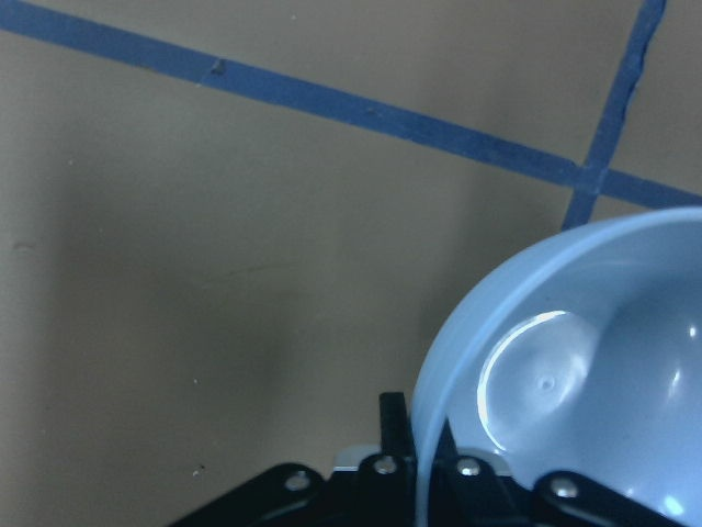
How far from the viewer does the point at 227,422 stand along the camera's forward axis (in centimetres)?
20.0

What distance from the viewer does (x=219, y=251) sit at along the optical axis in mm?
183

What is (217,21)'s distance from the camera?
0.17 metres

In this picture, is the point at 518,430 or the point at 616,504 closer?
the point at 616,504

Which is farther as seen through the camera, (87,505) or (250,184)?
(87,505)

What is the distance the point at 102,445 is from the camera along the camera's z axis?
197 mm

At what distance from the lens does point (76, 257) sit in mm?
178

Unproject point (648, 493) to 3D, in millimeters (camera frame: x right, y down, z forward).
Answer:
(107, 82, 183)

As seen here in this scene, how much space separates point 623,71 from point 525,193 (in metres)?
0.06

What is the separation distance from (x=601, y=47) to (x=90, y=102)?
177mm

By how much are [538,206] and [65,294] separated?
0.577ft

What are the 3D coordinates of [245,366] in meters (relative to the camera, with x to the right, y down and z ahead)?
(-0.042, 0.038, 0.195)

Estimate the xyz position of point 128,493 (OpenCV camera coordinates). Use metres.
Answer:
(-0.090, 0.091, 0.203)

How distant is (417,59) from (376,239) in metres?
0.06

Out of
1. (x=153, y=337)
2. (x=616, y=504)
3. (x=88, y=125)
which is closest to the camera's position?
(x=616, y=504)

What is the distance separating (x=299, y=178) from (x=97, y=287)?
82 millimetres

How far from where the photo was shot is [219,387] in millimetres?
196

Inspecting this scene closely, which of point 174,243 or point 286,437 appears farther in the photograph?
point 286,437

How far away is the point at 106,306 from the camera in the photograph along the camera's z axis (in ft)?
0.60

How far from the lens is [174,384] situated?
194 mm

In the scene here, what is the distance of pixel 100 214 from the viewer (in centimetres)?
17.6

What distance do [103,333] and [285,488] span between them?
4.46 inches

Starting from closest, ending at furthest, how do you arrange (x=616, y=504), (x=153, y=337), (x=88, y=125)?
(x=616, y=504)
(x=88, y=125)
(x=153, y=337)
